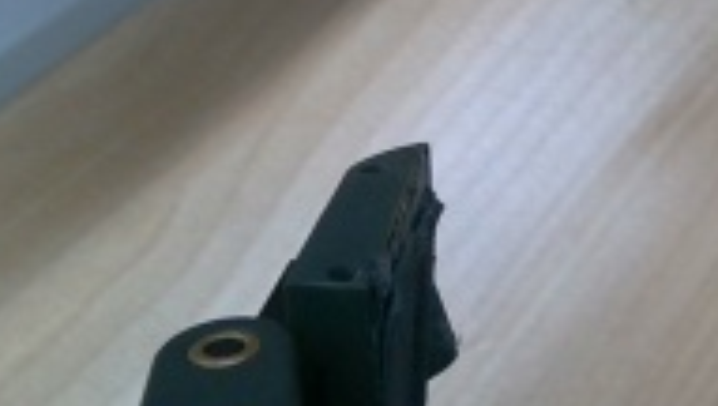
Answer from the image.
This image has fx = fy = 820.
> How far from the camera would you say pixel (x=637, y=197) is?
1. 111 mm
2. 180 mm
2. 180 mm
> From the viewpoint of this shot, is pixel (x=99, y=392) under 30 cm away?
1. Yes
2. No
1. Yes
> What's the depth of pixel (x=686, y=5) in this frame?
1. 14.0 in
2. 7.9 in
2. 7.9 in
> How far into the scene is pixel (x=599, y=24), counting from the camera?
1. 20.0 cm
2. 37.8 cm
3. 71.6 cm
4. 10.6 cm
1. 20.0 cm
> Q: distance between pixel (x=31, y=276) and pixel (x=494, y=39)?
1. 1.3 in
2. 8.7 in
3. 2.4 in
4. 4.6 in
4. 4.6 in
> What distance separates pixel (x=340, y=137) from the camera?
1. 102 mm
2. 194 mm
2. 194 mm
